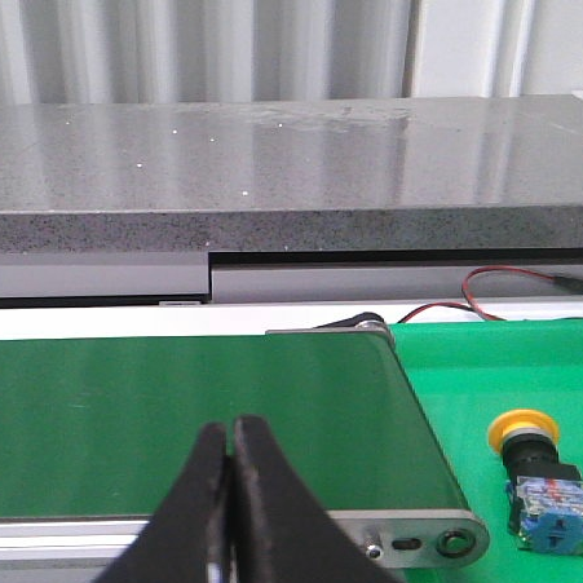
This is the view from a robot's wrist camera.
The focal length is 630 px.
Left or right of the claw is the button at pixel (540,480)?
Right for the button at pixel (540,480).
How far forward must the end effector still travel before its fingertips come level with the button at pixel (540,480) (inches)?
Close to 6.9 inches.
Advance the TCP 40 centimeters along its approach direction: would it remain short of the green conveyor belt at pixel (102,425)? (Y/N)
N.
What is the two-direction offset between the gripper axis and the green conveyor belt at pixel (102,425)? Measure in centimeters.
It's 6.6 centimeters left and 10.3 centimeters down in the gripper's frame.
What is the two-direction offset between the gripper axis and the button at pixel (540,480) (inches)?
To line the gripper up with the button at pixel (540,480) in its own frame, it should move 6.1 inches right and 5.2 inches down.
